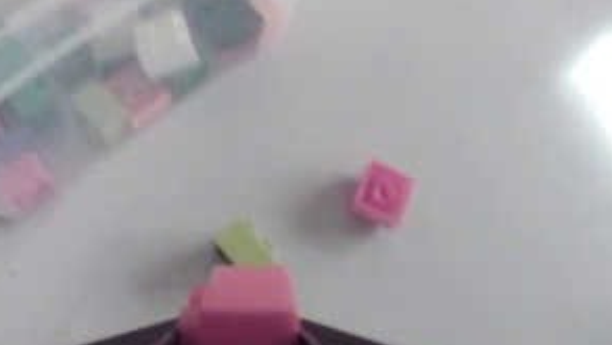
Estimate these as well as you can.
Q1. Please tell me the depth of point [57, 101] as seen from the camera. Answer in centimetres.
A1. About 18.2 centimetres from the camera.

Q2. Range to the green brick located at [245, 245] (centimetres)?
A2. Approximately 25.5 centimetres.

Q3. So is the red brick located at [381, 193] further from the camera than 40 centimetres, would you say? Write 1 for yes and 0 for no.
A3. 0

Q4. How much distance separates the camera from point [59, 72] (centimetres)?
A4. I'd estimate 16.5 centimetres.

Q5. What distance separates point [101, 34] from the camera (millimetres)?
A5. Roughly 165 millimetres.

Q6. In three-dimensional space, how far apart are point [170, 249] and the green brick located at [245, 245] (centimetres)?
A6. They're about 5.4 centimetres apart.

